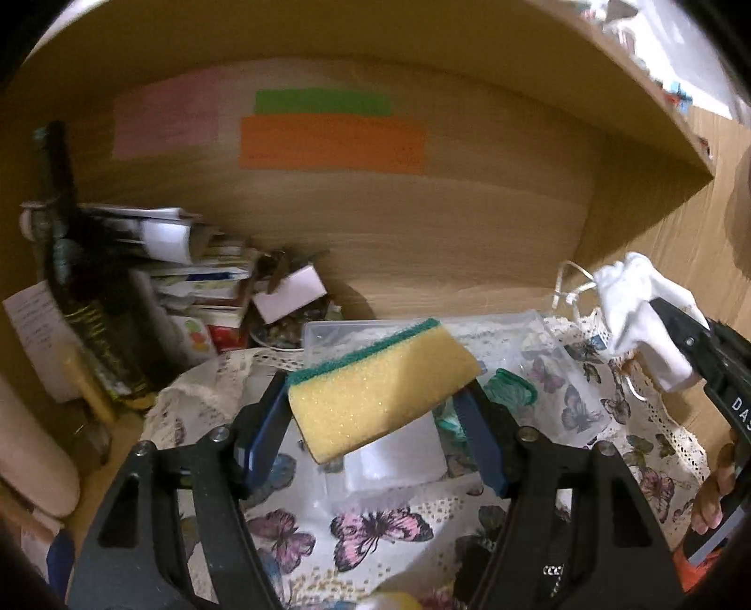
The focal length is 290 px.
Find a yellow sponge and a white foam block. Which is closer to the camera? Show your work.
Yellow sponge: at (380, 399), depth ≈ 9.2 cm
White foam block: at (399, 460), depth ≈ 19.8 cm
Depths: 9.2 < 19.8
Closer to the camera: yellow sponge
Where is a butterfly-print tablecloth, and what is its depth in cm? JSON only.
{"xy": [376, 530], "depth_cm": 17.1}
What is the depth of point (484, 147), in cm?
30.2
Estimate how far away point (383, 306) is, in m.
0.411
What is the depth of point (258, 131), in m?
0.247
